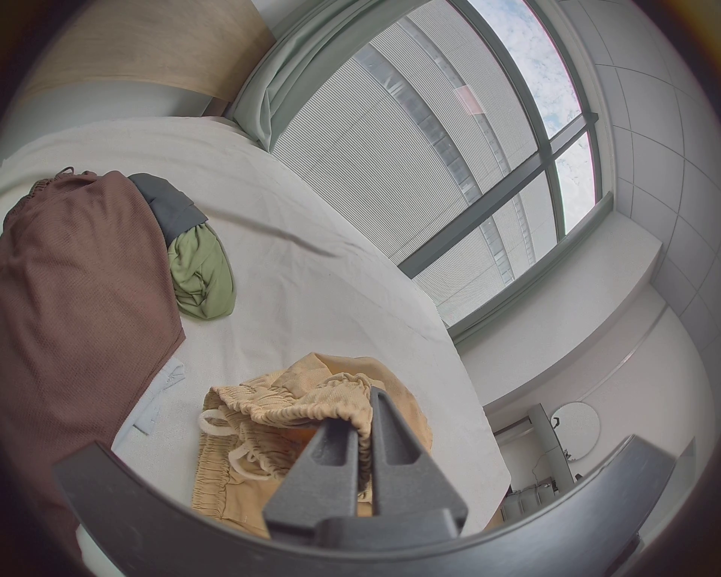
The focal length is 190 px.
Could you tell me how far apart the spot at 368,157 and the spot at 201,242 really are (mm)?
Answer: Just about 1101 mm.
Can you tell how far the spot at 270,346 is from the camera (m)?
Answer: Estimated at 0.267 m.
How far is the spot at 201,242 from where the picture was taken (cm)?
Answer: 22.3 cm or so.
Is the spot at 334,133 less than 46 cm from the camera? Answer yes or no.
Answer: No
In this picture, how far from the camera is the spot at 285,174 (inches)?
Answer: Somewhere near 32.5 in.
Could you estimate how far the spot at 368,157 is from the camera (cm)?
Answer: Close to 101.6 cm.
